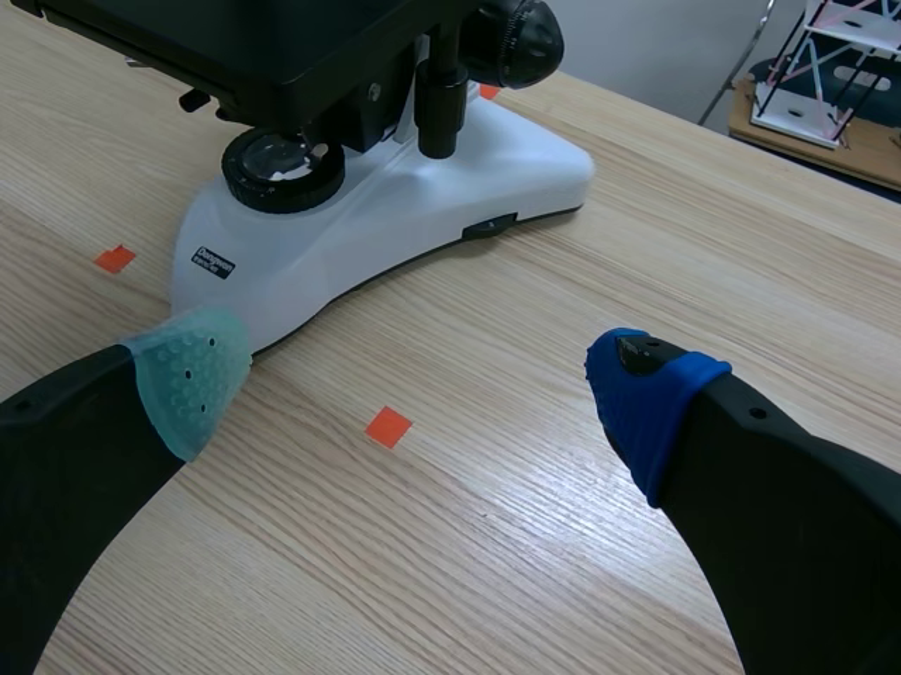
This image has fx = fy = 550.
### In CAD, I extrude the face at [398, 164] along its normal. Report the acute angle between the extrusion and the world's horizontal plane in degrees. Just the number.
67

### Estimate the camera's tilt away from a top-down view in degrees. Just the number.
34

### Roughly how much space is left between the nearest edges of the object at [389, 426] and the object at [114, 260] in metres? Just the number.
0.196

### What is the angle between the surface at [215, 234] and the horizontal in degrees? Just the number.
25

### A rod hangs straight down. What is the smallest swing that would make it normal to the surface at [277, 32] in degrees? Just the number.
4

